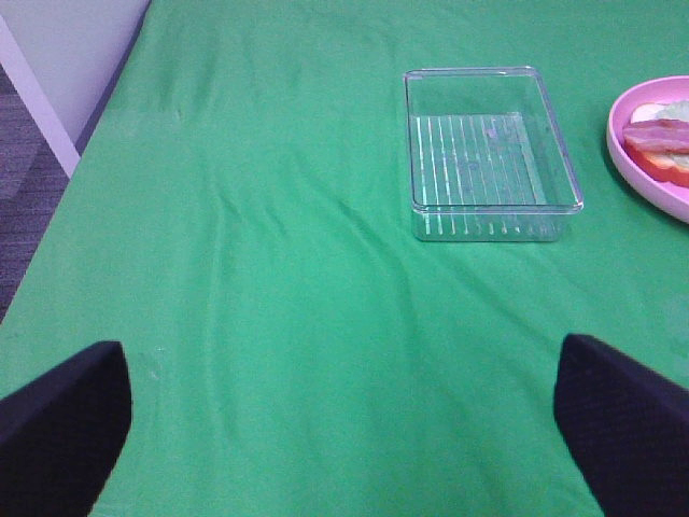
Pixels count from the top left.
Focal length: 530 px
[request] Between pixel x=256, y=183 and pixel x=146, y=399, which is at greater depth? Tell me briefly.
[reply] Probably pixel x=256, y=183.
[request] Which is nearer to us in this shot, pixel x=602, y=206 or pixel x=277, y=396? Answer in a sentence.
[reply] The nearer one is pixel x=277, y=396.
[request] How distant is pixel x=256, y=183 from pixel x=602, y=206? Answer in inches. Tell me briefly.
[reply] Just about 12.5in.
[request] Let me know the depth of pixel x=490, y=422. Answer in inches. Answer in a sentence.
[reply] That's 14.1in.
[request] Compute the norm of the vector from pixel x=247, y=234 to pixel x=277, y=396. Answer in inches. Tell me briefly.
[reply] Close to 6.1in.
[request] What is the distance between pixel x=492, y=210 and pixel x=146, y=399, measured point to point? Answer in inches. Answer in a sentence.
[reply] The distance is about 11.7in.
